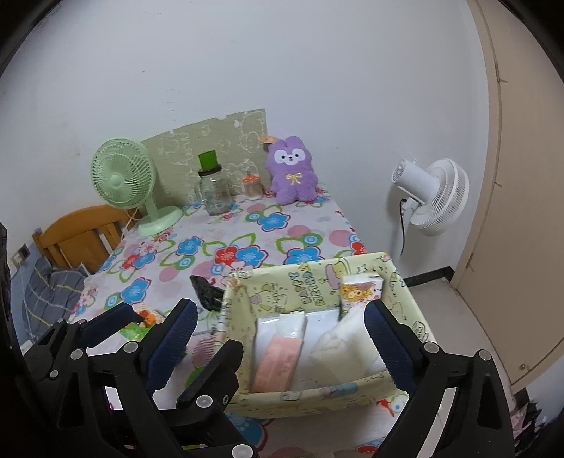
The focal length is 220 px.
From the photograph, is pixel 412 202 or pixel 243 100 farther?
pixel 412 202

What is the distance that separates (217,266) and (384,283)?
0.317m

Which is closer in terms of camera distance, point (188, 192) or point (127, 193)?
point (127, 193)

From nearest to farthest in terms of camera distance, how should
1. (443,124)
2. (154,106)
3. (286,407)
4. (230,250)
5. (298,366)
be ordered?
1. (286,407)
2. (298,366)
3. (230,250)
4. (154,106)
5. (443,124)

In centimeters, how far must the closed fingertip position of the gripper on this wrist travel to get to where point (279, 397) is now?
7.7

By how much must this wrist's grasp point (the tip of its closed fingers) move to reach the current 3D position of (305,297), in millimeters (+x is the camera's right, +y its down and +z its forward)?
(31, 34, 142)

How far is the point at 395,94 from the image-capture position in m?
0.562

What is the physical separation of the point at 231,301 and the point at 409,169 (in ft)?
2.094

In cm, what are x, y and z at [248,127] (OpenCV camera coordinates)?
(-10.3, -36.8, 62.5)

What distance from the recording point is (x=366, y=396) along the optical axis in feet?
0.472

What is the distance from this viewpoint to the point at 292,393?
0.132 m

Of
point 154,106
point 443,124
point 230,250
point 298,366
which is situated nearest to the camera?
point 298,366

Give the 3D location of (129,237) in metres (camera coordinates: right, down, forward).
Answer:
(-0.510, -0.013, 0.606)

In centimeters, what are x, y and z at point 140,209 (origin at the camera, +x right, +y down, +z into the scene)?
(-56.3, -13.1, 73.8)

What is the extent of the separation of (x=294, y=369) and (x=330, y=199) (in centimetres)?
49.1

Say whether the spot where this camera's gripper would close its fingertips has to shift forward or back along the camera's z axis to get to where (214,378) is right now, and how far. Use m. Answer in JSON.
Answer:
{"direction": "back", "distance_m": 0.051}

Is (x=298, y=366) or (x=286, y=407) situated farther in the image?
(x=298, y=366)

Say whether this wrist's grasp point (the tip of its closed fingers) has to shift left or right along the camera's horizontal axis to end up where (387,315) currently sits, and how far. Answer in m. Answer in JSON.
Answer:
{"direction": "right", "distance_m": 0.051}

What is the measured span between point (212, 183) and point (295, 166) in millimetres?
240

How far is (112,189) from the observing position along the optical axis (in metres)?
0.453

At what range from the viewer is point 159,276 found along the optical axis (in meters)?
0.424

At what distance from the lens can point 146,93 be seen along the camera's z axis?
0.501 meters

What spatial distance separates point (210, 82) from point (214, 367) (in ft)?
2.421

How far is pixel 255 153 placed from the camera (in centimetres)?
67.7

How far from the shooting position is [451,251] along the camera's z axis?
100.7 cm

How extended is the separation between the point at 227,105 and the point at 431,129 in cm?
78.0

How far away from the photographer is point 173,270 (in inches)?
17.09
